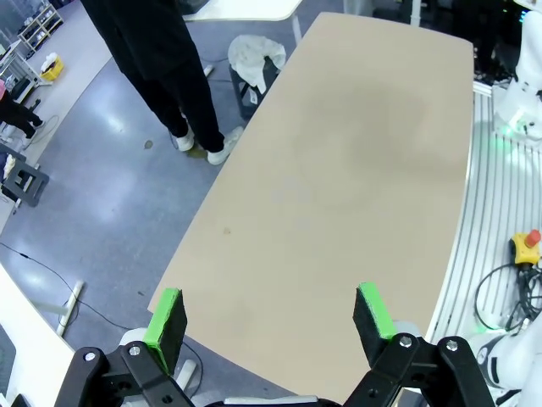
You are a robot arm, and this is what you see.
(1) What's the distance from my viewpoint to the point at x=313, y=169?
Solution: 74.0 centimetres
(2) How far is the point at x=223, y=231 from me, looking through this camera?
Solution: 72.6 centimetres
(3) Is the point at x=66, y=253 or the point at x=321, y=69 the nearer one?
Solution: the point at x=321, y=69
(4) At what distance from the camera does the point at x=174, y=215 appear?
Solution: 185.7 centimetres
